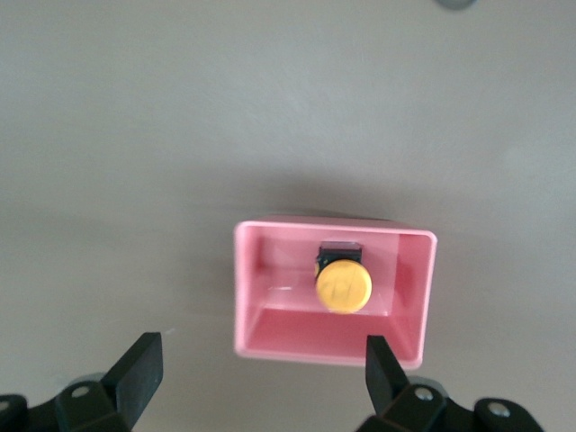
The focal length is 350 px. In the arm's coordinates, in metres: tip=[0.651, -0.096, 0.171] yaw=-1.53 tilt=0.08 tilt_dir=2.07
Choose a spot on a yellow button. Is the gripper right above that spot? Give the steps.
Yellow button: at (345, 283)
Where the gripper would land: (290, 251)
Gap right in the picture ≈ 0.045 m
Gap up in the picture ≈ -0.002 m
Picture right, in the arm's axes = (cos(yaw), sin(yaw)) = (cos(-1.53), sin(-1.53)) = (0.041, -0.999)
Picture up, in the arm's axes = (-sin(yaw), cos(yaw)) = (0.999, 0.041)
Move = gap right * picture right + gap up * picture up = 0.045 * (0.041, -0.999) + (-0.002) * (0.999, 0.041) = (0.000, -0.045) m
New position = tip + move = (0.651, -0.096) + (0.000, -0.045) = (0.651, -0.141) m
Distance to move = sqrt(0.000^2 + (-0.045)^2) = 0.045 m
Lined up (within 0.02 m)? 0.045 >= 0.02, so no
